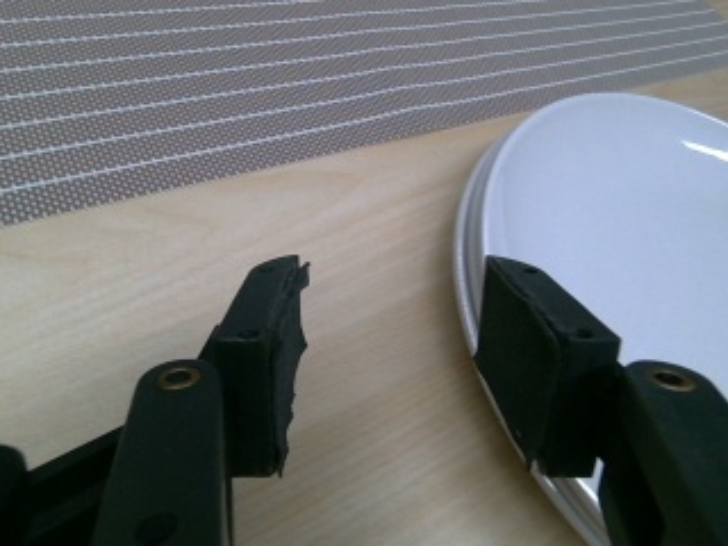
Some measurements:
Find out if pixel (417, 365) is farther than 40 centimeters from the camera no
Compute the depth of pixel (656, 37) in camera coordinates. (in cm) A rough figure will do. 34 centimeters
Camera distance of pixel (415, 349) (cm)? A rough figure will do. 16 centimeters
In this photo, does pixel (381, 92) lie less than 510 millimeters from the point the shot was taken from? yes
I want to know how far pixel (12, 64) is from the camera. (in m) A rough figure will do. 0.17 meters
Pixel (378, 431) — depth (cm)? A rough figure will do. 14 centimeters
